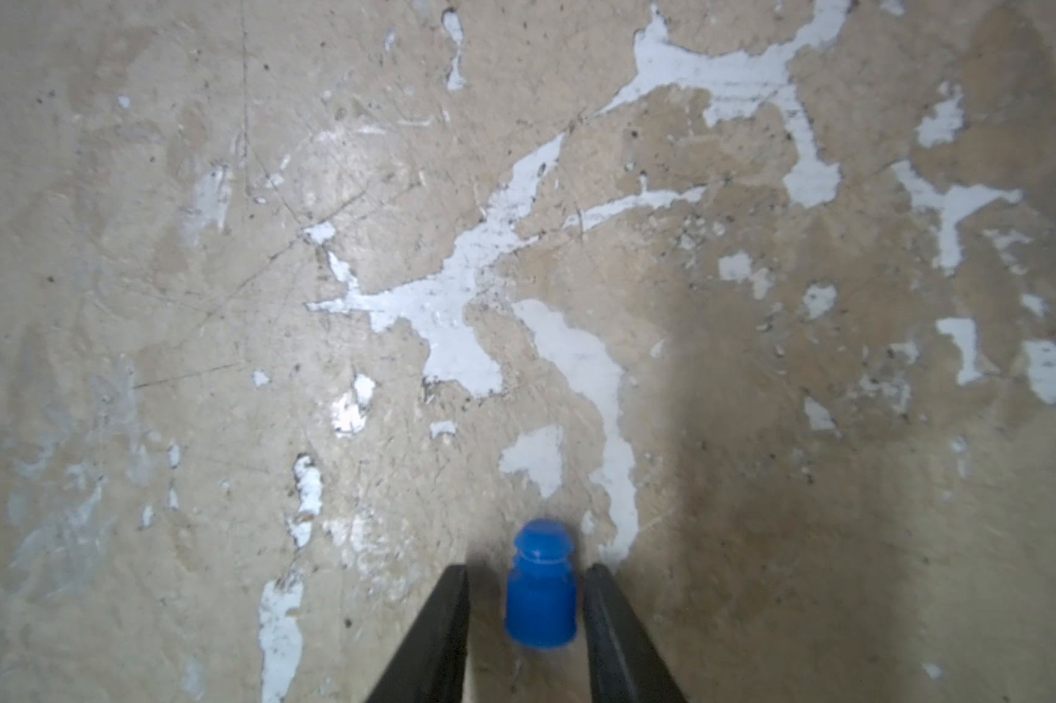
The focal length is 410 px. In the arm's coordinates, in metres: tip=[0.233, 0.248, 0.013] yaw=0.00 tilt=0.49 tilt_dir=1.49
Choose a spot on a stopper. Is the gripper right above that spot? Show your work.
Stopper: at (541, 594)
Spot straight below the gripper: (526, 590)
Gap right in the image ~ 0.002 m
Gap up in the image ~ 0.004 m
Image right, in the arm's axes = (cos(yaw), sin(yaw)) = (cos(0.00), sin(0.00)) = (1.000, 0.000)
Image up, in the arm's axes = (-sin(yaw), cos(yaw)) = (0.000, 1.000)
Move = gap right * image right + gap up * image up = 0.002 * (1.000, 0.000) + 0.004 * (0.000, 1.000) = (0.002, 0.004) m
Target = tip + move = (0.233, 0.248) + (0.002, 0.004) = (0.235, 0.252) m
Distance to move = sqrt(0.002**2 + 0.004**2) = 0.004 m
Lined up (within 0.02 m)? 0.004 < 0.02, so yes
